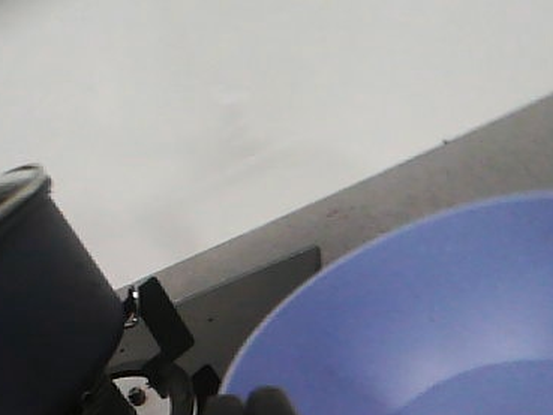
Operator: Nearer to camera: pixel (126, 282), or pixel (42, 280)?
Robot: Pixel (42, 280)
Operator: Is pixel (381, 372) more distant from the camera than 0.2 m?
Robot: Yes
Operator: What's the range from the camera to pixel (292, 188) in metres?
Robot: 0.611 m
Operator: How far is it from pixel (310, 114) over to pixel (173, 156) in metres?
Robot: 0.118 m
